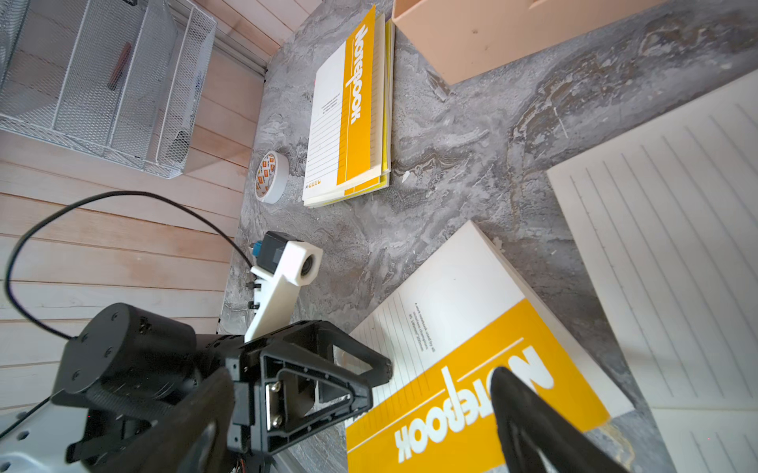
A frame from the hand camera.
**Question:** Which is closest to the gripper fingers — the notebook near (656,194) or the yellow-covered book near (348,166)? Tell me briefly.
**Answer:** My pick is the notebook.

